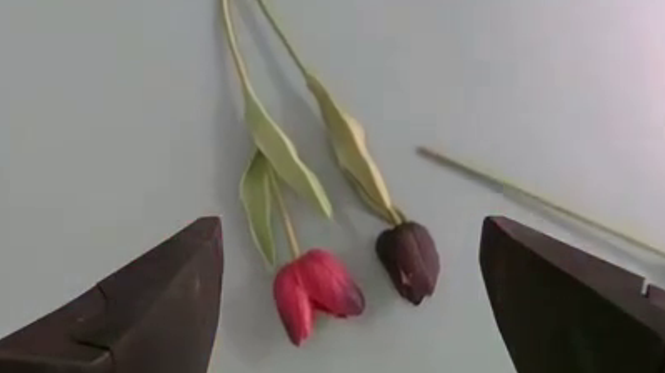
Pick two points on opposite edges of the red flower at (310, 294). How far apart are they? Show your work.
True size ≈ 4.4 cm
Edges: (279, 310), (348, 275)
Size in pixels = sqrt((348 - 279)^2 + (310 - 275)^2) = 77 px
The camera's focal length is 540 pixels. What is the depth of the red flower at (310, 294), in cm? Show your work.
Distance from the camera = focal length * true size / size in pixels = 540 * 4.4 / 77 = 30.9 cm
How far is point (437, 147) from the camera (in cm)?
36.0
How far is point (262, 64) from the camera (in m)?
0.362
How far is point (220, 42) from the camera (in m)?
0.363
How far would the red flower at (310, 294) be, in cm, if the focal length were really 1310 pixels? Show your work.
Distance from the camera = focal length * true size / size in pixels = 1310 * 4.4 / 77 = 74.9 cm
